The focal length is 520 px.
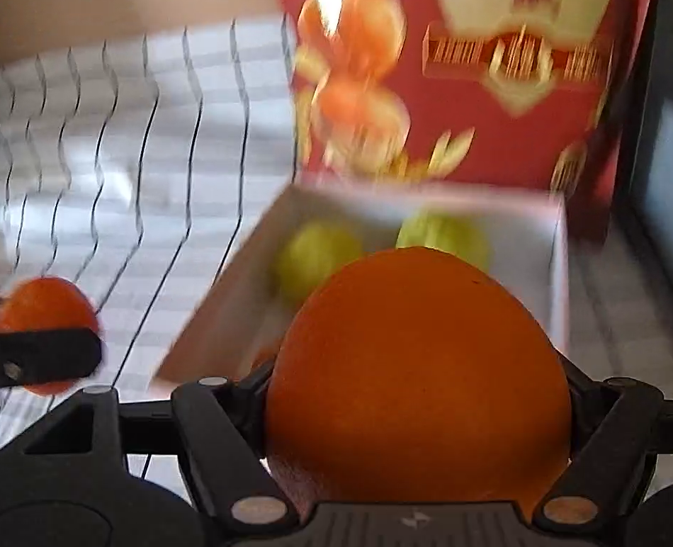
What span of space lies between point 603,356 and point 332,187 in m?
0.218

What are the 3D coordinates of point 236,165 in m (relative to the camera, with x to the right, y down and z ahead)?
(-0.091, -0.094, 0.460)

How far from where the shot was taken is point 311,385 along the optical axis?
95mm

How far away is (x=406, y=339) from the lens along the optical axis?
93 mm

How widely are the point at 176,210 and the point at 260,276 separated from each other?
162 millimetres

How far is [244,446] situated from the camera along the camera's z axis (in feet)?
0.246

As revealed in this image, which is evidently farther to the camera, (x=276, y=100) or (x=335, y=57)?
(x=276, y=100)

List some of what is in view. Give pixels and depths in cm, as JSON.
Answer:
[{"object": "big orange", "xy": [419, 377], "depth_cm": 9.0}]

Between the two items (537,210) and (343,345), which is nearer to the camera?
(343,345)

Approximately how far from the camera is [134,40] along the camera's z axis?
446mm

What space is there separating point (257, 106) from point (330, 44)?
14.5 centimetres

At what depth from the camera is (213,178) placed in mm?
459

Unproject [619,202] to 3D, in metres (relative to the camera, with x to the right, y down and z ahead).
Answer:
(0.220, -0.053, 0.369)

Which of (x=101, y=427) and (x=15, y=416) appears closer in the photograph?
(x=101, y=427)

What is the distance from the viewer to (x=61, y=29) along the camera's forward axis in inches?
17.55

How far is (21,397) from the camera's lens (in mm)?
338

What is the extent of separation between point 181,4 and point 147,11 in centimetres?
3.7

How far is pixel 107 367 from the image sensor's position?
0.354 metres
